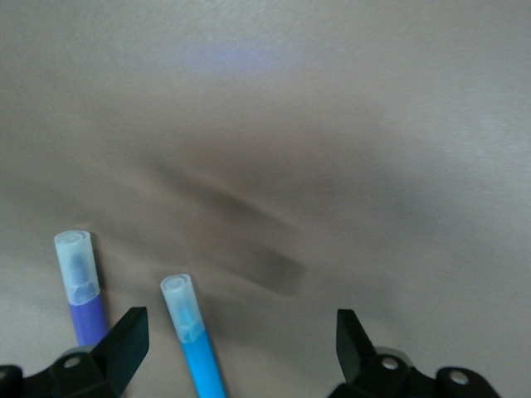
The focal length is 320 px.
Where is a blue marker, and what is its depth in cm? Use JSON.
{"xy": [195, 347], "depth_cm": 17.6}
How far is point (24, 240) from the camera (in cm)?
16.2
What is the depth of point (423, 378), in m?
0.104
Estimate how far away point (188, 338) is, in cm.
17.3
